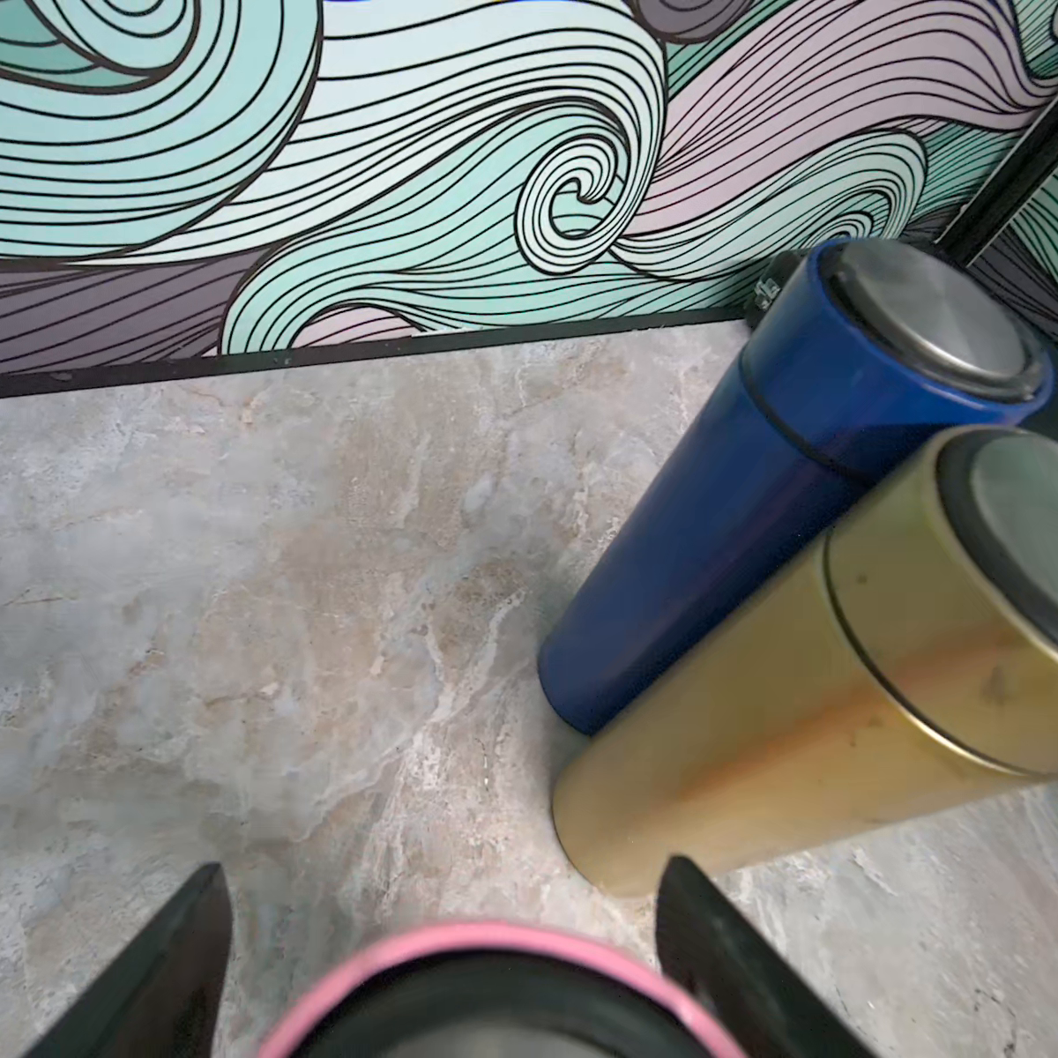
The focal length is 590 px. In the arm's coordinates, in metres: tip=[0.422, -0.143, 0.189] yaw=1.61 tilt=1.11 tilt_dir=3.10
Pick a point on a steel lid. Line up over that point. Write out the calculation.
Steel lid: pixel (945, 328)
Spot straight below the gripper: (374, 953)
Offset right in the picture ≈ 0.116 m
Offset up in the picture ≈ 0.106 m
Picture right, in the arm's axes = (cos(yaw), sin(yaw)) = (cos(1.61), sin(1.61)) = (-0.039, 0.999)
Picture up, in the arm's axes = (-sin(yaw), cos(yaw)) = (-0.999, -0.039)
Move = offset right × picture right + offset up × picture up = 0.116 × (-0.039, 0.999) + 0.106 × (-0.999, -0.039) = (-0.110, 0.112) m
Target = tip + move = (0.422, -0.143) + (-0.110, 0.112) = (0.312, -0.031) m
Distance to move = √((-0.110)² + 0.112²) = 0.157 m
Lined up before moving (within 0.02 m)? 0.157 ≥ 0.02, so no
